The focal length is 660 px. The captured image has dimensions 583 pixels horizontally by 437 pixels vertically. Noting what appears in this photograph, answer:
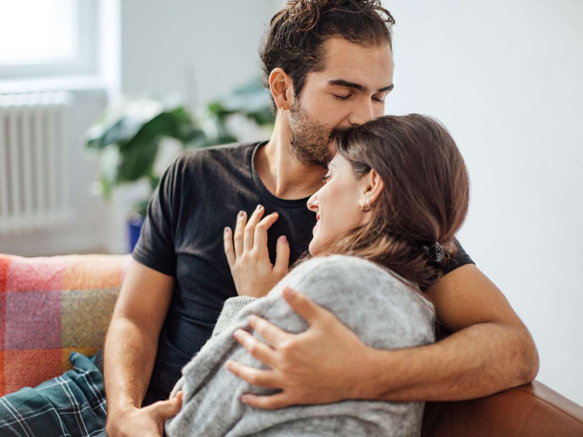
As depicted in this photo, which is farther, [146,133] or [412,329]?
[146,133]

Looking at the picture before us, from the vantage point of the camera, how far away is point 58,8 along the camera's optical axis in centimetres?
353

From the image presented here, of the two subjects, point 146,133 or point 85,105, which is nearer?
point 146,133

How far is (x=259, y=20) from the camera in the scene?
354 cm

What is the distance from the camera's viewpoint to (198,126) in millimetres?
2788

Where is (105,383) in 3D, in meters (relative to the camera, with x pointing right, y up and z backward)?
(-0.41, -0.36, -1.44)

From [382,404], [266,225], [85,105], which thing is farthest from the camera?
[85,105]

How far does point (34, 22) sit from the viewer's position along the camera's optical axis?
351 cm

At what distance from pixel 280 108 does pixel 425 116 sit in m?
0.49

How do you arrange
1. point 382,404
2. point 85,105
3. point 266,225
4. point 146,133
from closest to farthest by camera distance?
point 382,404
point 266,225
point 146,133
point 85,105

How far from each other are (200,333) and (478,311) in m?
0.63

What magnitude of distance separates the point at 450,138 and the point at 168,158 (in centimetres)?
255

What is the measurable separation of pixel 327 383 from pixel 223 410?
180mm

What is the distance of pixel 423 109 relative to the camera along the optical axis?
2076 mm

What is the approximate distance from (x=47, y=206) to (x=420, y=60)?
90.5 inches

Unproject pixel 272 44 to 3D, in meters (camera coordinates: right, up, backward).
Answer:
(-0.05, 0.42, -1.60)

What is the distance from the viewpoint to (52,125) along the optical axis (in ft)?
11.2

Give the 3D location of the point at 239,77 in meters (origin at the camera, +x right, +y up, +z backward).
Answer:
(-0.28, 0.77, -3.58)

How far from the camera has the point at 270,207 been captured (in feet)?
4.92

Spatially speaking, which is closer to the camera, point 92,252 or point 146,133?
point 146,133

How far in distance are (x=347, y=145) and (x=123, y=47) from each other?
7.74 feet

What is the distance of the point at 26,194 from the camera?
11.3ft

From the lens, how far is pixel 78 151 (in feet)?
11.9
